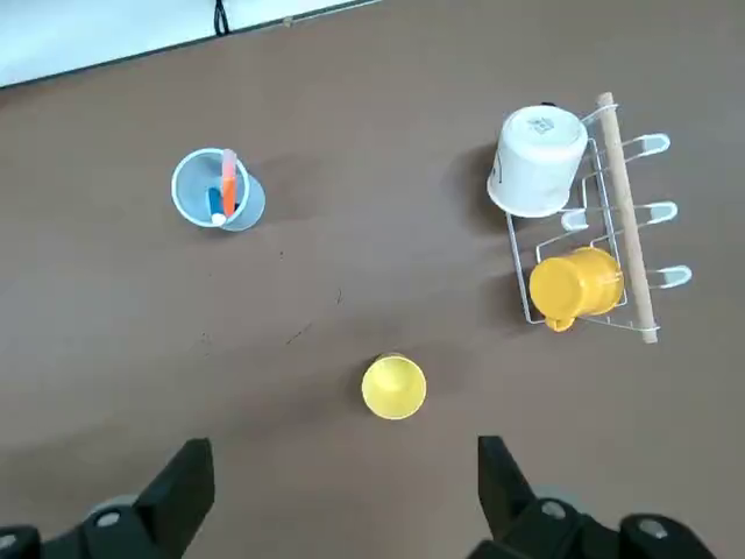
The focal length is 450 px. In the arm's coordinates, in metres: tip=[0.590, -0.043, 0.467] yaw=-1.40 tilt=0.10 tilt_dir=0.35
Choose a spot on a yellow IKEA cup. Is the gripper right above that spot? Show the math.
Yellow IKEA cup: pixel (394, 383)
Going straight down, the gripper lands at: (375, 315)
Offset right in the picture ≈ 0.024 m
Offset up in the picture ≈ -0.084 m
Picture right, in the arm's axes = (cos(yaw), sin(yaw)) = (cos(-1.40), sin(-1.40)) = (0.170, -0.985)
Picture up, in the arm's axes = (-sin(yaw), cos(yaw)) = (0.985, 0.170)
Move = offset right · picture right + offset up · picture up = 0.024 · (0.170, -0.985) + (-0.084) · (0.985, 0.170) = (-0.079, -0.038) m
Target = tip + move = (0.590, -0.043) + (-0.079, -0.038) = (0.511, -0.081) m
Length of the move = √((-0.079)² + (-0.038)²) = 0.088 m
Lined up (within 0.02 m)? 0.088 ≥ 0.02, so no
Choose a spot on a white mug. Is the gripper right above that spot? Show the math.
White mug: pixel (541, 146)
Going straight down, the gripper lands at: (375, 315)
Offset right in the picture ≈ 0.170 m
Offset up in the picture ≈ 0.183 m
Picture right, in the arm's axes = (cos(yaw), sin(yaw)) = (cos(-1.40), sin(-1.40)) = (0.170, -0.985)
Picture up, in the arm's axes = (-sin(yaw), cos(yaw)) = (0.985, 0.170)
Move = offset right · picture right + offset up · picture up = 0.170 · (0.170, -0.985) + 0.183 · (0.985, 0.170) = (0.209, -0.136) m
Target = tip + move = (0.590, -0.043) + (0.209, -0.136) = (0.799, -0.179) m
Length of the move = √(0.209² + (-0.136)²) = 0.249 m
Lined up (within 0.02 m)? 0.249 ≥ 0.02, so no
